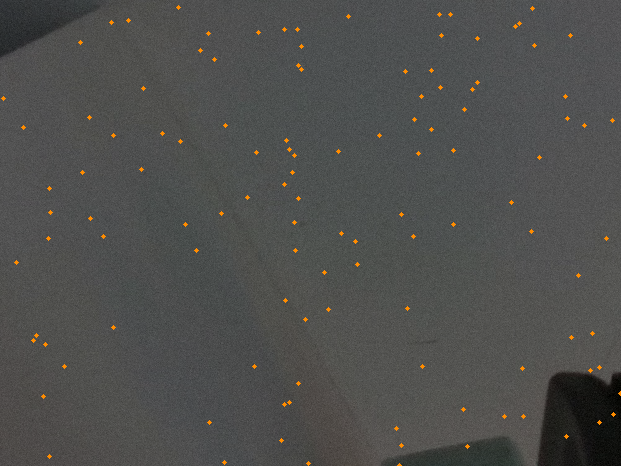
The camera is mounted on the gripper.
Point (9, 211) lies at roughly 366 millimeters from the camera.
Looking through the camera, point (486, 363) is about 648 millimeters away.
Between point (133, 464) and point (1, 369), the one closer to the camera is point (1, 369).
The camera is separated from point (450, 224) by 606 millimeters.
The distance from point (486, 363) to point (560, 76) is 251 millimeters.
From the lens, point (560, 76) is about 547 millimeters away.
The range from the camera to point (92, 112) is 482 millimeters.
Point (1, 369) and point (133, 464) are 91 millimeters apart.
